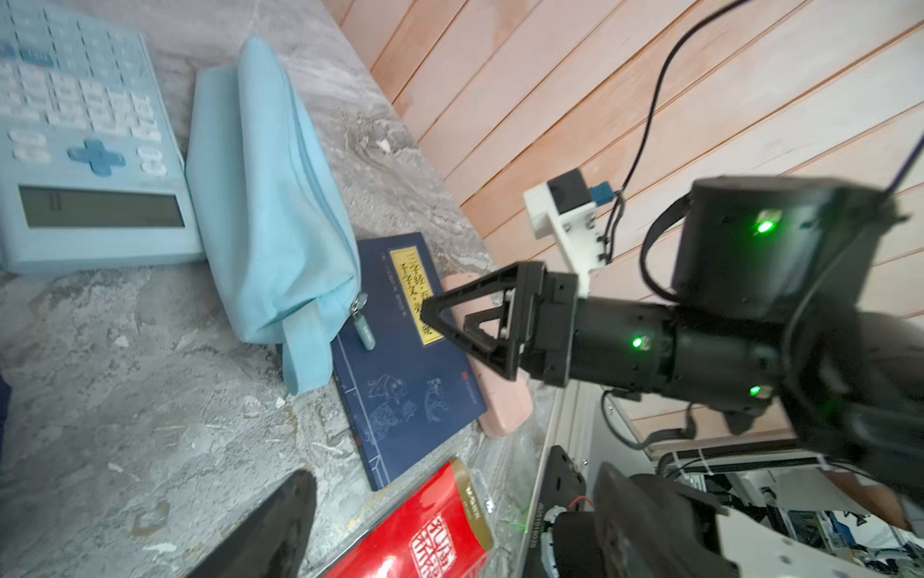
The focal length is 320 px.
Question: In the picture, do the jaws of the gripper sit to the left or to the right of the calculator at (84, 150)?
Answer: right

Question: Along the horizontal axis of the image, is the red packet at (429, 535) left or right of the calculator at (84, 150)?
Answer: right

Question: Which vertical direction in image space increases the gripper's clearance from the red packet at (429, 535)?
Answer: up

Question: which way does the red packet at (429, 535) move in the image to get to the calculator at (84, 150), up or down?
Answer: up

